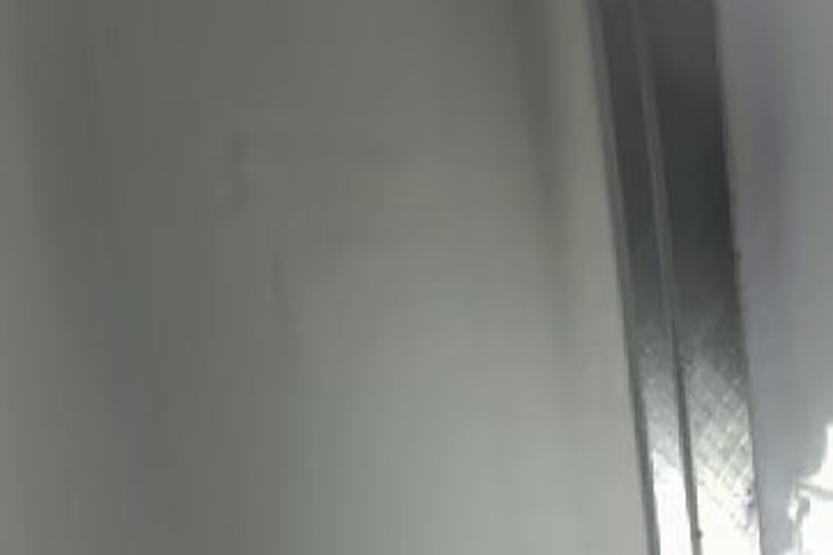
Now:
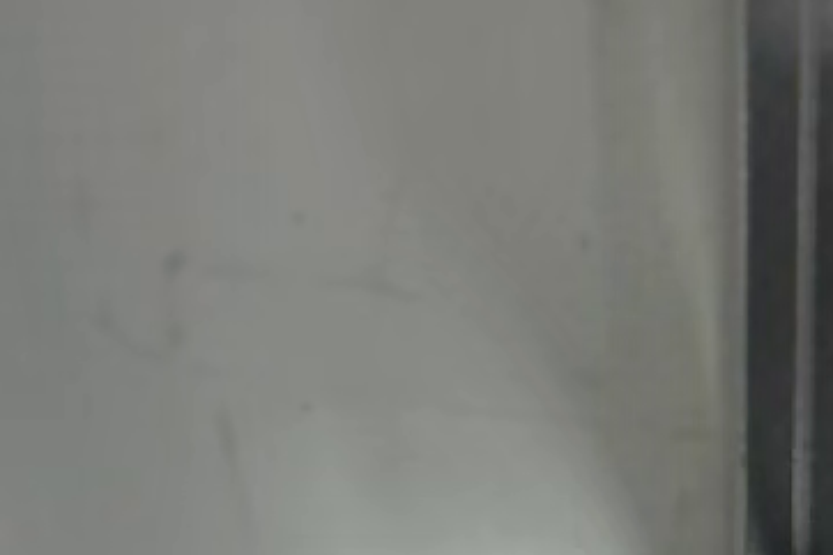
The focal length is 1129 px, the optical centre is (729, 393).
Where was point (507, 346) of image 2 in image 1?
[466, 193]
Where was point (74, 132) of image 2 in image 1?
[186, 66]
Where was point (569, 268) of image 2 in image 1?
[503, 136]
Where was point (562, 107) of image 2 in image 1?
[491, 29]
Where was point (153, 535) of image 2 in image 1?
[233, 346]
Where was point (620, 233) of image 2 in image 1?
[533, 110]
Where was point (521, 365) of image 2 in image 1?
[475, 206]
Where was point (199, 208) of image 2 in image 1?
[264, 110]
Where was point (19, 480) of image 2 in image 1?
[143, 311]
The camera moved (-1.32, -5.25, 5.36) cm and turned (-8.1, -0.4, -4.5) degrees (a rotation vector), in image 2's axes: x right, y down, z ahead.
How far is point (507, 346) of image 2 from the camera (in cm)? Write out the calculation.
Same point in image 1: (466, 193)
Lens distortion: small
With the camera's turn undone = (466, 193) rotated by (8.1, 0.4, 4.5) degrees = (488, 3)
Disparity in y = 3 − 346 = -343 px
Pixels from centre = 3 − 393 = -390 px
Depth = (focal length × move down − pixels from centre × move ahead) / disparity = (1129 × (-5.25) − (-390) × 5.36) / (-343) = (-5927.25 − (-2090.4)) / (-343) = -3836.85 / (-343) = 11.2 cm
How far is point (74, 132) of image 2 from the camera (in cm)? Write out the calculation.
Same point in image 1: (186, 66)
Lens distortion: small
With the camera's turn undone = (186, 66) rotated by (8.1, 0.4, 4.5) degrees = (201, -159)
Disparity in y = -159 − 132 = -291 px
Pixels from centre = -159 − 393 = -552 px
Depth = (focal length × move down − pixels from centre × move ahead) / disparity = (1129 × (-5.25) − (-552) × 5.36) / (-291) = (-5927.25 − (-2958.72)) / (-291) = -2968.53 / (-291) = 10.2 cm
